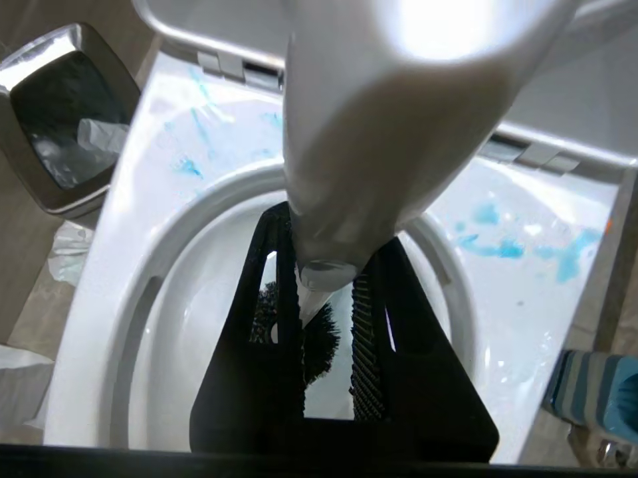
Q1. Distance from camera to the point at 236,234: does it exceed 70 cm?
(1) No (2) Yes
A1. 1

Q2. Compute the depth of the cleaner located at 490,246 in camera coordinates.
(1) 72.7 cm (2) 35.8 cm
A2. 2

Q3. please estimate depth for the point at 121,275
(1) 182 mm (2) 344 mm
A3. 2

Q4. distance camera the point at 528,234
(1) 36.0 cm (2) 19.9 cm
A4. 1

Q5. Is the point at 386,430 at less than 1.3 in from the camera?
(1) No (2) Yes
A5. 1

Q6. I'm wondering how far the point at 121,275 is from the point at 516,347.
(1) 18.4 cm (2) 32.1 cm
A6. 2

